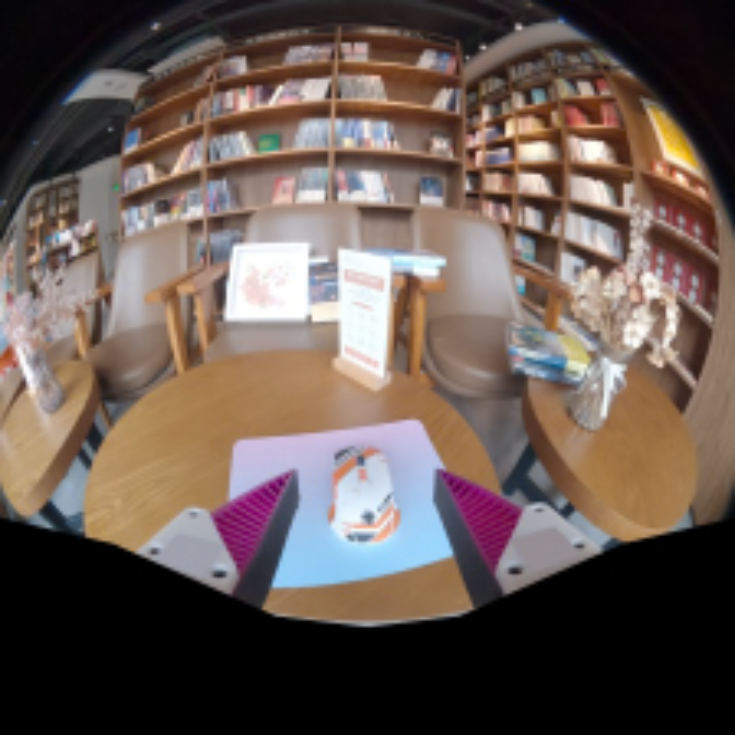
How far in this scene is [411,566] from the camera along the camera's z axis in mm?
227

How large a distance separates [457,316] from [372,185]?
1126mm

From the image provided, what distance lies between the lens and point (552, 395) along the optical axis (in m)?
0.469

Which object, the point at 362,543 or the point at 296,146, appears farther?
the point at 296,146

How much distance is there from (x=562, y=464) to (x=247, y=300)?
38.26 inches

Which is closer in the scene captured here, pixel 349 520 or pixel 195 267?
pixel 349 520

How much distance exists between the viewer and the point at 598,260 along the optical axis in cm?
158.6

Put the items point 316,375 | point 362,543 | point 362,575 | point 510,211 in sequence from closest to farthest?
point 362,575, point 362,543, point 316,375, point 510,211

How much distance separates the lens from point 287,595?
0.192 meters

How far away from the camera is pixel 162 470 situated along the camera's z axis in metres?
0.291

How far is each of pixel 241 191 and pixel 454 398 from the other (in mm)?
1970

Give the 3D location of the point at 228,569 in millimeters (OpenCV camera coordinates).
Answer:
(-43, 63, 63)

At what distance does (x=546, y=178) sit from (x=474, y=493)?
285.7 cm

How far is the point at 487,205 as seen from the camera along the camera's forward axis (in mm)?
2920

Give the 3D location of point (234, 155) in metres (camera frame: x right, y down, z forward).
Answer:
(-0.862, -1.361, 1.316)

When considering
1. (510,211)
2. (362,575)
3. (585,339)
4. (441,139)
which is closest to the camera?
(362,575)

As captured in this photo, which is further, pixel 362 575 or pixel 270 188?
pixel 270 188

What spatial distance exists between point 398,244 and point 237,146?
139.8 cm

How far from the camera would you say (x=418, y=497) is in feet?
0.983

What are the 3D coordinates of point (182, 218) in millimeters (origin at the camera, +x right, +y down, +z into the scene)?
(-1348, -1074, 1540)

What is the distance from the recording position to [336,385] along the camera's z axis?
18.78 inches

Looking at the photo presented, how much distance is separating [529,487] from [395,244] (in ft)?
6.033

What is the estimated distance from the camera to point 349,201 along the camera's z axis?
1.589 m
